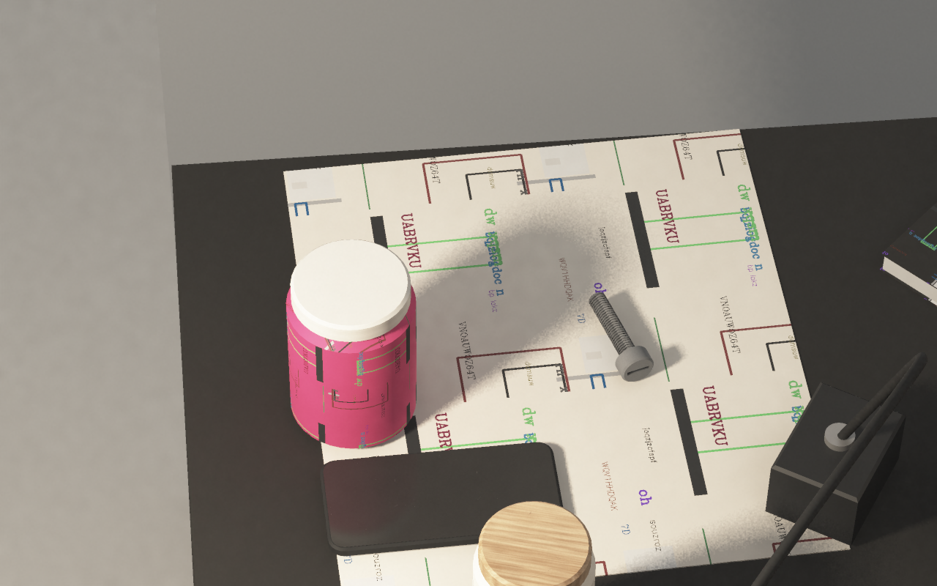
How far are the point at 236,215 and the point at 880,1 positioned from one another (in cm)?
72.1

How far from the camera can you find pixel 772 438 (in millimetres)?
2127

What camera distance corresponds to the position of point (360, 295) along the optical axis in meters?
2.044

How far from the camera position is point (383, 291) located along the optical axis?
6.712 feet

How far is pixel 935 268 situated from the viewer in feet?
7.225

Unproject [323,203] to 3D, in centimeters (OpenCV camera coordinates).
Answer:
(-9.8, -6.1, 225.6)

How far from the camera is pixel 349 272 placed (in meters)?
2.056

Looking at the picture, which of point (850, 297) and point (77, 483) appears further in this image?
point (77, 483)

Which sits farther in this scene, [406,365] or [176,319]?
[176,319]

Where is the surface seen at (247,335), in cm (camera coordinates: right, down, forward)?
(-14.5, 2.8, 218.0)

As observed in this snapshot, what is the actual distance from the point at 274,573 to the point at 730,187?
44.1 centimetres

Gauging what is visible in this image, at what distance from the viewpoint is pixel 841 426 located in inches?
81.35

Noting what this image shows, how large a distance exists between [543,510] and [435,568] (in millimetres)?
144

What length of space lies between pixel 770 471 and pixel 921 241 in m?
0.246

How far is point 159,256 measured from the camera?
3378 mm

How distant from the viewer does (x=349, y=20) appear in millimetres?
2696

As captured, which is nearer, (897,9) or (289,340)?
(289,340)

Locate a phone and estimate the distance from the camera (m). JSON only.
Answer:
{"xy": [430, 495], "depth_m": 2.084}
